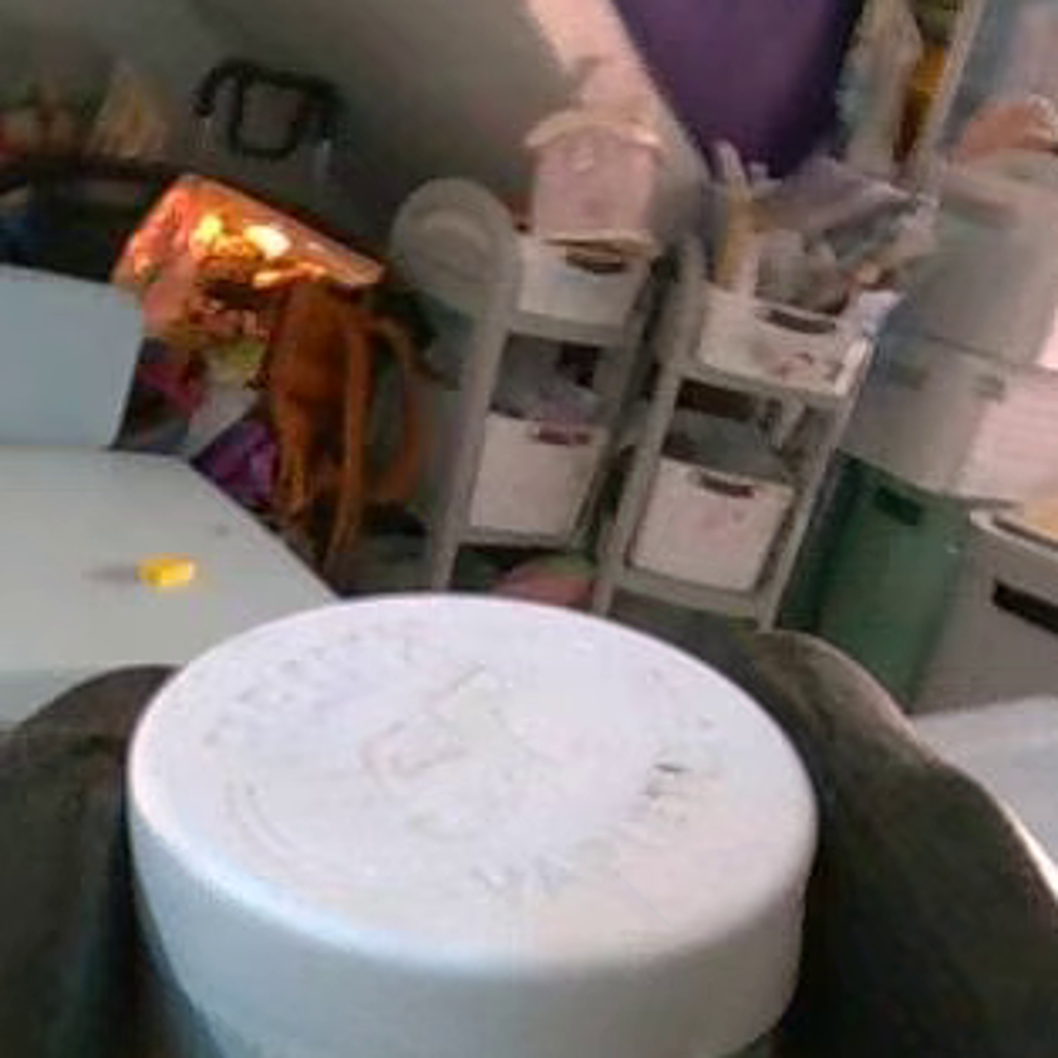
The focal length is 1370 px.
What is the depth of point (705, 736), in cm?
7.7
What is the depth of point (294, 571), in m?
1.256
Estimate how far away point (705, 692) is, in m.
0.082
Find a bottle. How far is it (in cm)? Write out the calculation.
Pixel: (473, 854)
Edges: (160, 1032), (766, 1032)
Apparent size = 766 − 160 = 606 px
Actual size ≈ 3.1 cm
Distance from the camera = focal length × actual size ÷ apparent size = 1370 × 3.1 ÷ 606 = 7.0 cm
